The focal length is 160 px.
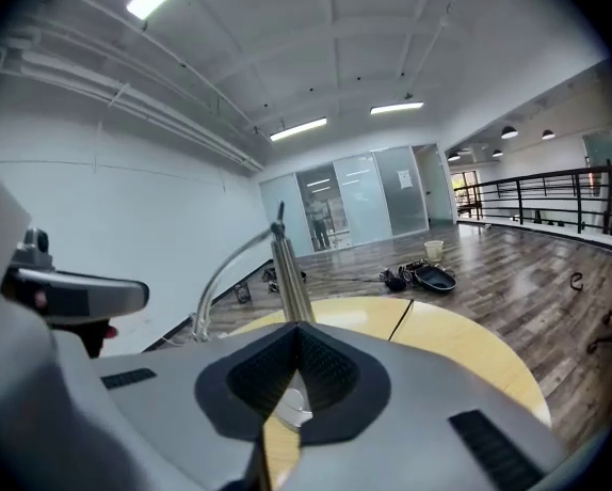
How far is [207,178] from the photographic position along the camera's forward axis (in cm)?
276.9

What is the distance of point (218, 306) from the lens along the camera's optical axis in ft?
7.627

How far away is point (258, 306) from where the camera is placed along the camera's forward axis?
209.5 cm

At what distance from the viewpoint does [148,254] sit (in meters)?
1.514

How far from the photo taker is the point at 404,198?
3.876m

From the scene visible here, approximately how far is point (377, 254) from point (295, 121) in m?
3.921

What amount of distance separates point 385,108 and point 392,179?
182.2 centimetres

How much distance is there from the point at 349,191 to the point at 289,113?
8.208 feet

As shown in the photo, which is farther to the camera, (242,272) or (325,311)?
(242,272)

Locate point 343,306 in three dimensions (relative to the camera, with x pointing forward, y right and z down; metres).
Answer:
(0.422, 0.104, 0.167)

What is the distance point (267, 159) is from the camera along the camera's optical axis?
4.379m

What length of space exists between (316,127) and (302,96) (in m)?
1.160

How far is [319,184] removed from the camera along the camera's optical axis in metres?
4.309

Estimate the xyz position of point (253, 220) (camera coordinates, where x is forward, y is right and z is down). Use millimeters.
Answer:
(4221, -1440, -689)

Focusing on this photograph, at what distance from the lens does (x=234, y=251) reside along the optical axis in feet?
10.183

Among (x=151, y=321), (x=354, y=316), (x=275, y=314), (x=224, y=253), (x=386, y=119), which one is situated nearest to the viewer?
(x=354, y=316)

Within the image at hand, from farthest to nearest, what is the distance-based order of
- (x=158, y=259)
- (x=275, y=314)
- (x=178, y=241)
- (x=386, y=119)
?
(x=386, y=119)
(x=178, y=241)
(x=158, y=259)
(x=275, y=314)

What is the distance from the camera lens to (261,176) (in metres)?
4.501

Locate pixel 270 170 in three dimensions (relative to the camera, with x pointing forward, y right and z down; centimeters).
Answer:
(443.0, -104.1, -223.7)

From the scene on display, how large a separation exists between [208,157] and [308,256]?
3.479 metres

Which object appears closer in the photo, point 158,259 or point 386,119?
point 158,259

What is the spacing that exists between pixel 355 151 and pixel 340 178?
2.887 feet

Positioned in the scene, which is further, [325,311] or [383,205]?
[383,205]
